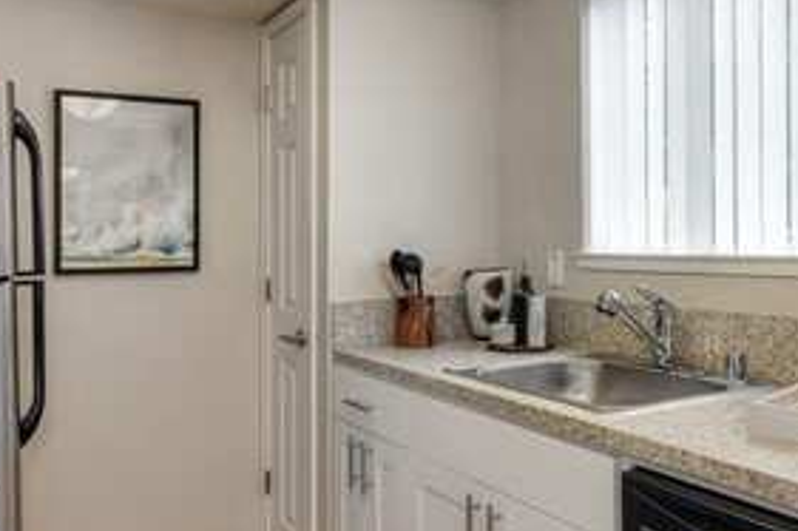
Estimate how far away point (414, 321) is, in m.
2.592
